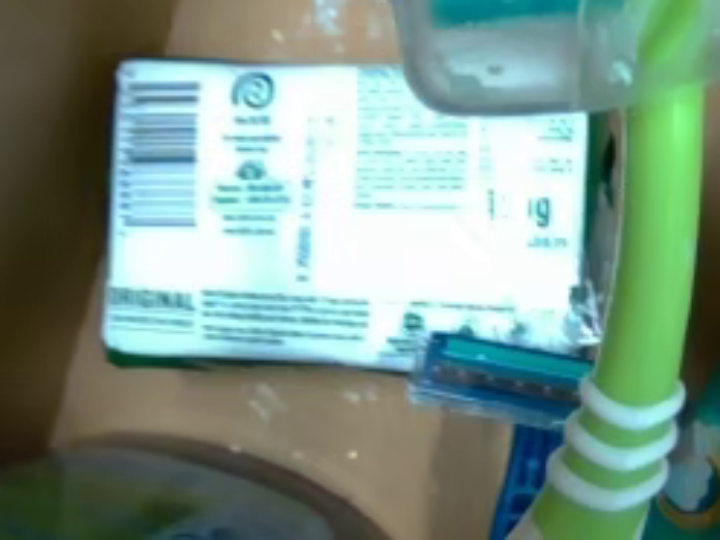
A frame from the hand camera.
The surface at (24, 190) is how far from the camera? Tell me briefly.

The surface at (24, 190) is at a depth of 18.3 cm.

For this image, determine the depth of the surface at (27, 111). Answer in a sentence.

The range from the camera to the surface at (27, 111) is 17.8 cm.

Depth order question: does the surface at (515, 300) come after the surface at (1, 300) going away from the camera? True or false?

false

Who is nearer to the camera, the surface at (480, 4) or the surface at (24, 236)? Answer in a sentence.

Weighing the surface at (480, 4) against the surface at (24, 236) for camera distance, the nearer is the surface at (480, 4).

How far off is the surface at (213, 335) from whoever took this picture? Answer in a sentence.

The range from the camera to the surface at (213, 335) is 17.5 cm.

